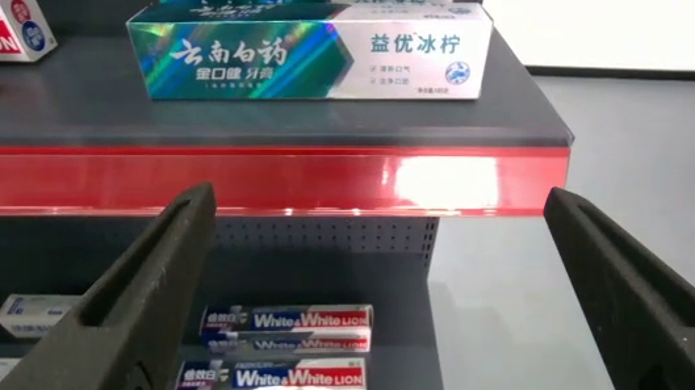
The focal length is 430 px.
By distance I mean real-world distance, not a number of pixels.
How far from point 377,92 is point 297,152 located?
0.07 metres

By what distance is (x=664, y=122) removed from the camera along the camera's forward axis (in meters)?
2.22

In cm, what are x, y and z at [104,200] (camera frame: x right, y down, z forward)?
(-14.5, 0.3, 25.6)

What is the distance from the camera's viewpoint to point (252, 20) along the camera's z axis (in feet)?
0.83

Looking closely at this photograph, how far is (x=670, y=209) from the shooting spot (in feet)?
5.94

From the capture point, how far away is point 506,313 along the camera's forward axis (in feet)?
4.79

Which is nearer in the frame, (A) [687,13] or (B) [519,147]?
(B) [519,147]

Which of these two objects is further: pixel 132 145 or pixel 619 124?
pixel 619 124

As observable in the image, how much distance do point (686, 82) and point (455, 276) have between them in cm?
207.0

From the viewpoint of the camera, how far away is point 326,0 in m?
0.31

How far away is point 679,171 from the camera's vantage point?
6.466ft

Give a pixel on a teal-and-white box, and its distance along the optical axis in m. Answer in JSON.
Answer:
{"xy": [309, 54], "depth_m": 0.264}

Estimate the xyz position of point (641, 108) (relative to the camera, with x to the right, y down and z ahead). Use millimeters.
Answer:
(1588, -468, 2301)

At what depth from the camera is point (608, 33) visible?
2532 millimetres

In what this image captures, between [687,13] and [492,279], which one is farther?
[687,13]

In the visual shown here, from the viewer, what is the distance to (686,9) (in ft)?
7.95

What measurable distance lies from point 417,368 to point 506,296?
1.03 metres

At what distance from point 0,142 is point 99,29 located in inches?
7.23
